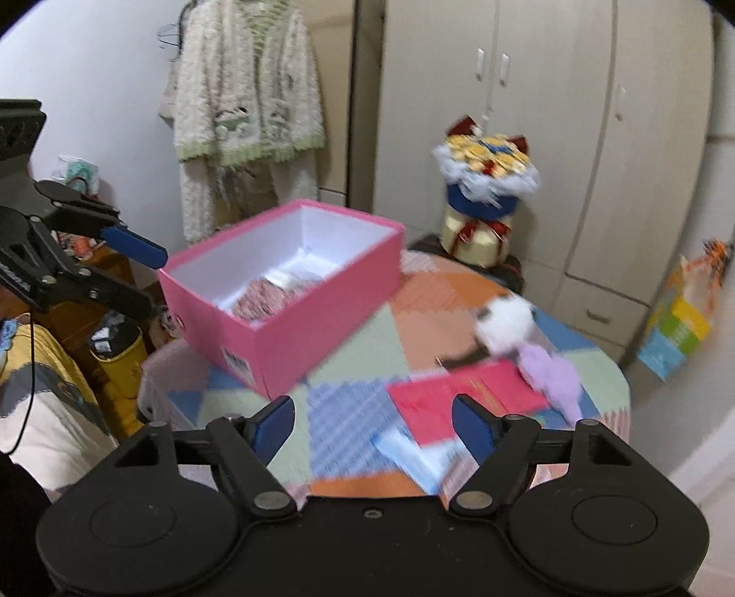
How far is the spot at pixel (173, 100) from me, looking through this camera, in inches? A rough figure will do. 42in
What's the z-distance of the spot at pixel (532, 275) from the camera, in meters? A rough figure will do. 1.05m
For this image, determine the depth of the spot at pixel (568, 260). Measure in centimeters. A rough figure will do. 96cm
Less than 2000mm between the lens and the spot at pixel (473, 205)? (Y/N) Y
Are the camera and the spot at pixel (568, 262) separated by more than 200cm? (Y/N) N
